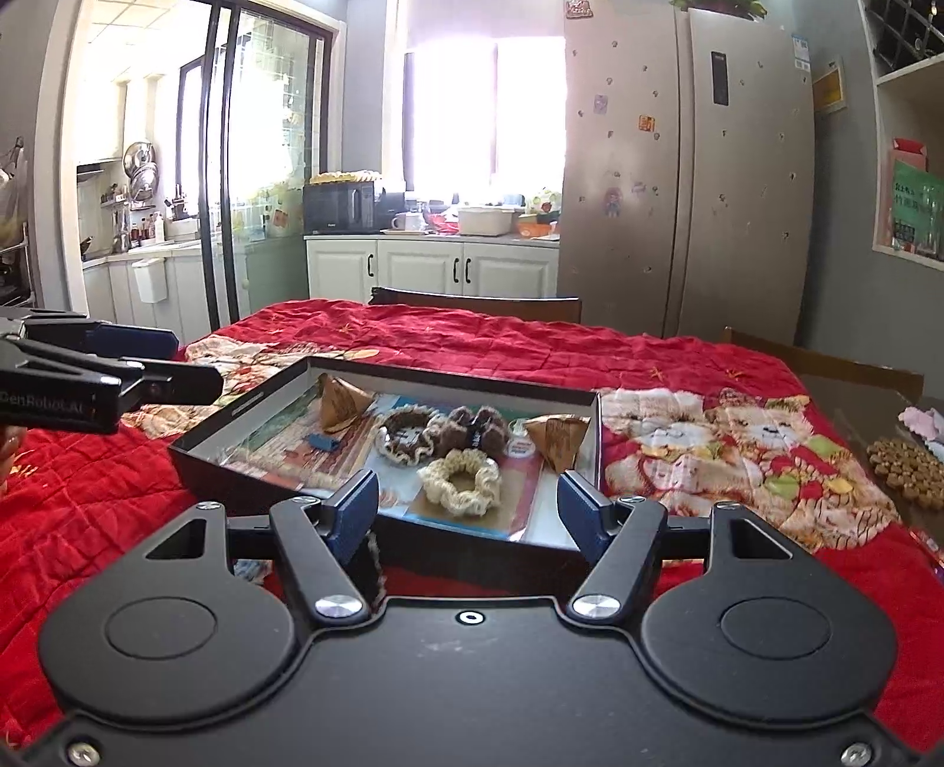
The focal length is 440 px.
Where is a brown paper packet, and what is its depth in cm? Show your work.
Pixel: (559, 435)
Endpoints: (557, 415), (557, 472)
Span in pixels = 472 - 415 = 57 px
Real span ≈ 4.7 cm
Distance = focal length · real span / span in pixels = 440 · 4.7 / 57 = 36.3 cm
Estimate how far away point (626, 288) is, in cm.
141.8
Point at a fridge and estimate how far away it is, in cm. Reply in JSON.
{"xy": [686, 214], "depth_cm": 126.4}
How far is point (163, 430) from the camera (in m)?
0.382
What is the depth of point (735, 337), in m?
0.688
